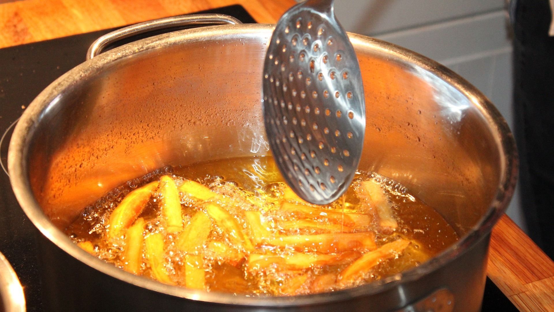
The length of the pot handle at pixel (158, 26) is about 96 mm.
The width of the golden potato stick at pixel (326, 242) is 11 mm.
The maximum extent of the golden potato stick at pixel (326, 242) is roughly 65 mm.
